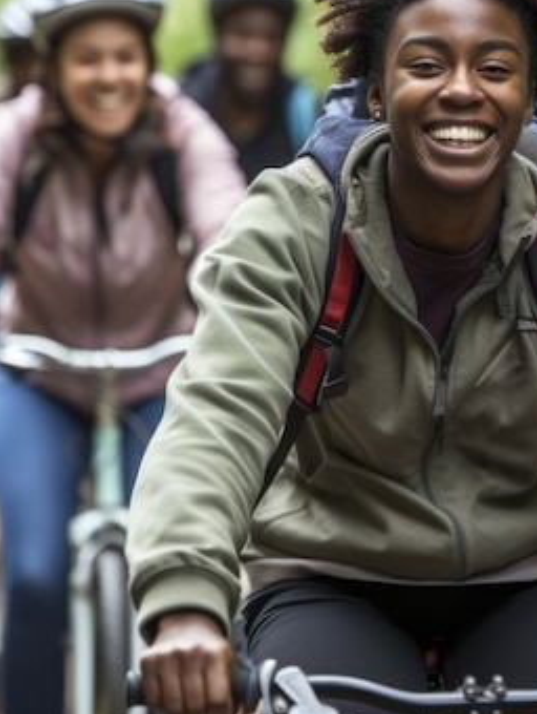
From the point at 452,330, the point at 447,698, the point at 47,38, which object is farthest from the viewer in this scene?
the point at 47,38

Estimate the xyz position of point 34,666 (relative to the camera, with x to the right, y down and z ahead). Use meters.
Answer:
(-0.56, 0.74, 10.99)

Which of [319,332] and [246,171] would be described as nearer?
[319,332]

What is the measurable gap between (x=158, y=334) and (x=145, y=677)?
640 centimetres

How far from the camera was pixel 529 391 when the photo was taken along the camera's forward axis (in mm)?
6711

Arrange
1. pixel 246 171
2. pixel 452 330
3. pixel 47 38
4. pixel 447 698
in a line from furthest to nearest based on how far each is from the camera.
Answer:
pixel 246 171, pixel 47 38, pixel 452 330, pixel 447 698

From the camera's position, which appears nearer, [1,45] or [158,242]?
[158,242]

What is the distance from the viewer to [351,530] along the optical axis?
6708 millimetres

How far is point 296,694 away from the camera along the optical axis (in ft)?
18.2

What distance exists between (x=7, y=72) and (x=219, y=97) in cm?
106

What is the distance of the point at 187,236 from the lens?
1170 centimetres

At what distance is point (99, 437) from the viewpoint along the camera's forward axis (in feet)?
38.4

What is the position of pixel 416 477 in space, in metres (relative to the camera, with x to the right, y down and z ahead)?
(0.22, 0.18, 6.72)

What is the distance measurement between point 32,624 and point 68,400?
0.86 meters

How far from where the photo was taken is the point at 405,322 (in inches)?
262

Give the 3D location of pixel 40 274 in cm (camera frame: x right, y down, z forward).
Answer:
(-58, -21, 1168)

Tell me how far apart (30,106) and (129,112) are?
12.4 inches

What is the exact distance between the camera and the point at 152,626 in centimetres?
573

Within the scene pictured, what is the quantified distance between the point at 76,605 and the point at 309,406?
15.4 ft

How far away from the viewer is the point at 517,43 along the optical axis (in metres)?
6.77

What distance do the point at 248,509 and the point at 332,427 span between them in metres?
0.61

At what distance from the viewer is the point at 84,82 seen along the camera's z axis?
11336 mm

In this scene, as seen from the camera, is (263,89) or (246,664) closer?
(246,664)
